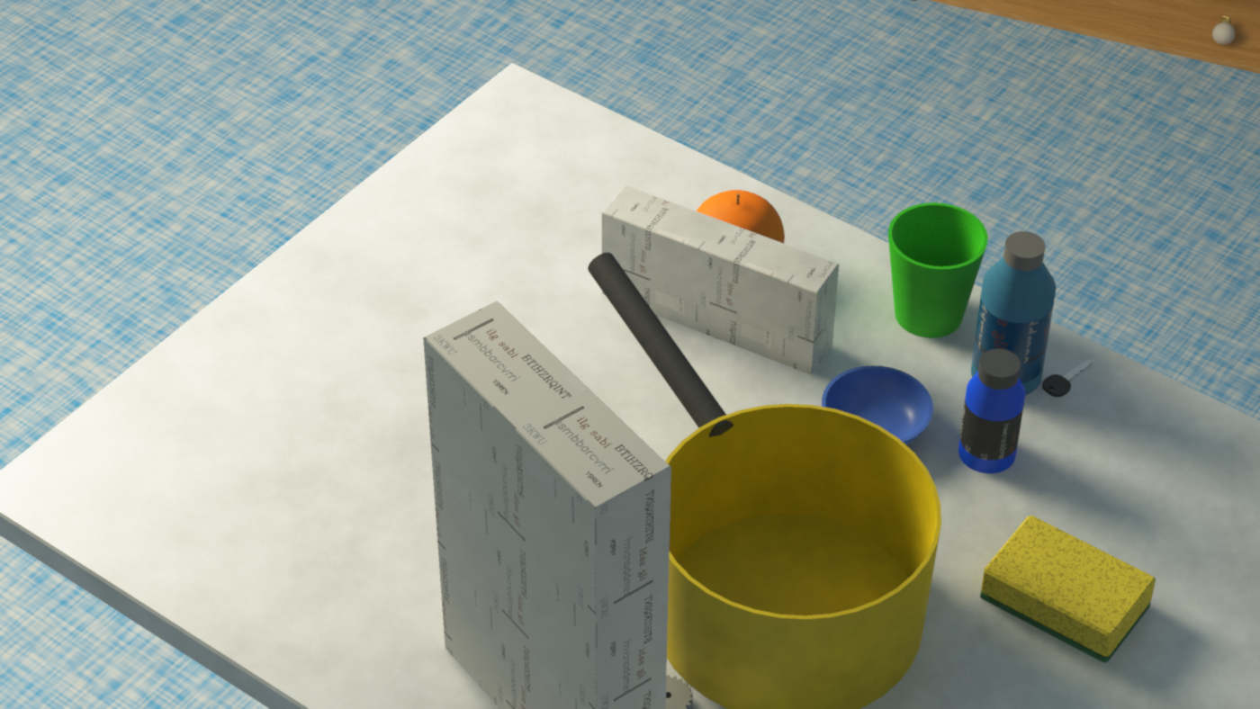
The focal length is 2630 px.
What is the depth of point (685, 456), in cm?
186.6
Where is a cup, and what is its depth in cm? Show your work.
Position in the image: (934, 266)
Opposite edges: (938, 202), (938, 336)
Size in the image = 336 − 202 = 134 px
Physical size ≈ 10.6 cm
Distance = focal length × physical size ÷ size in the image = 2630 × 10.6 ÷ 134 = 208.0 cm
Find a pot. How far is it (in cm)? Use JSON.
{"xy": [787, 542], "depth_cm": 193.8}
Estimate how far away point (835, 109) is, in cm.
344.0
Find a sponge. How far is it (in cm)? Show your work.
Position in the image: (1067, 588)
Opposite edges: (998, 551), (1136, 623)
Size in the image = √((1136 − 998)² + (623 − 551)²) = 156 px
Physical size ≈ 11.0 cm
Distance = focal length × physical size ÷ size in the image = 2630 × 11.0 ÷ 156 = 185.4 cm
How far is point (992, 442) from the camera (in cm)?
197.0
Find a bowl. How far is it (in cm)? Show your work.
Position in the image: (882, 399)
Opposite edges: (836, 376), (929, 419)
Size in the image = √((929 − 836)² + (419 − 376)²) = 102 px
Physical size ≈ 8.0 cm
Distance = focal length × physical size ÷ size in the image = 2630 × 8.0 ÷ 102 = 206.3 cm
